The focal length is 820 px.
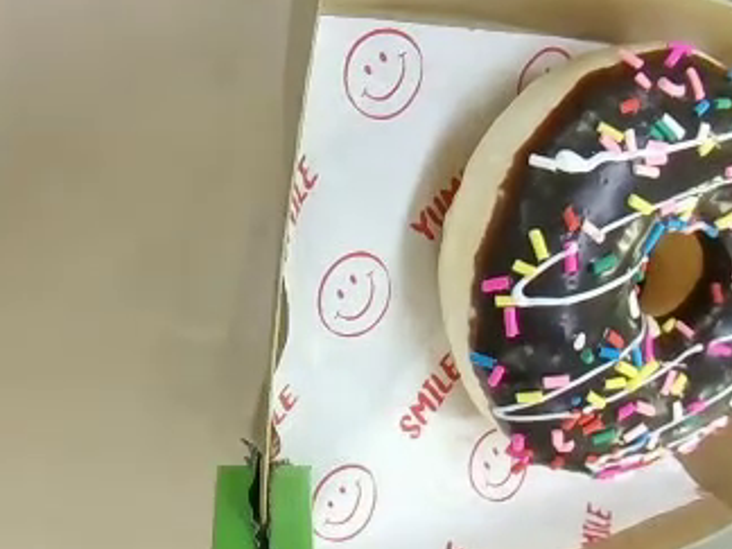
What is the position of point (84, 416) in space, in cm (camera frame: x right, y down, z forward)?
(-15.6, 8.0, 43.4)

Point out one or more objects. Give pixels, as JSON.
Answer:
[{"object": "cardboard box", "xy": [364, 220]}]

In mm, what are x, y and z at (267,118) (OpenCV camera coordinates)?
(-54, -87, 450)

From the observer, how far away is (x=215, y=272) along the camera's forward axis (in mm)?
454

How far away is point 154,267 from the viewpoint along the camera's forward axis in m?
0.435

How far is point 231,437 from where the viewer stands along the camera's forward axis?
1.586ft

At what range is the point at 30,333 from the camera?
1.338 ft

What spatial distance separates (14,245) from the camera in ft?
1.292

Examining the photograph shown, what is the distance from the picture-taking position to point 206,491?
0.482 m

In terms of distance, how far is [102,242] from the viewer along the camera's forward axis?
0.417 metres

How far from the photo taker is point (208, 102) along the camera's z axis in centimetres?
43.0

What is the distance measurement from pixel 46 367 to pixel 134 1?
20.1 centimetres
